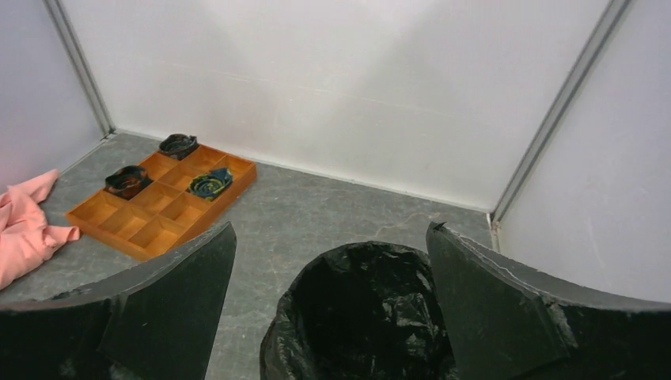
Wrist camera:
[request] How much further away from here is the point at <426, 210> than the point at <559, 132>?
[reply] 183 millimeters
[request] Please compare the point at <49, 186> and the point at <642, 204> and say which is nearer to the camera.
[reply] The point at <642, 204>
[request] Depth to the point at <270, 293>, please.
[reply] 671 millimeters
[request] Could you estimate how far the point at <343, 248> is from the camera?
[reply] 436 millimeters
[request] How far apart, point to point, are the point at <664, 186> and the point at <49, 186>?
[reply] 1173 millimeters
[request] depth of the point at <664, 186>
[reply] 411 millimeters
